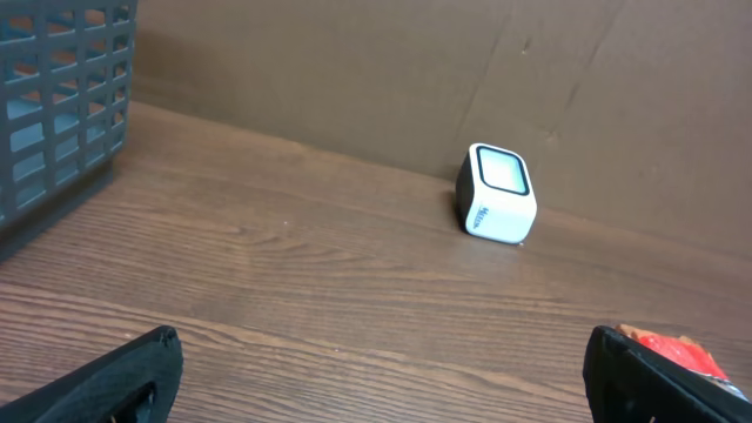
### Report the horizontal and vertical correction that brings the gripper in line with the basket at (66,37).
Move 213 millimetres left and 66 millimetres up to align with the basket at (66,37).

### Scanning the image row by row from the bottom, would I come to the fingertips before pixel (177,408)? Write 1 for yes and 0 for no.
0.

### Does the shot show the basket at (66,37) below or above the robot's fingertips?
The basket at (66,37) appears above the robot's fingertips in the shot.

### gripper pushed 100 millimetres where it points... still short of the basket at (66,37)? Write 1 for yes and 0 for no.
1

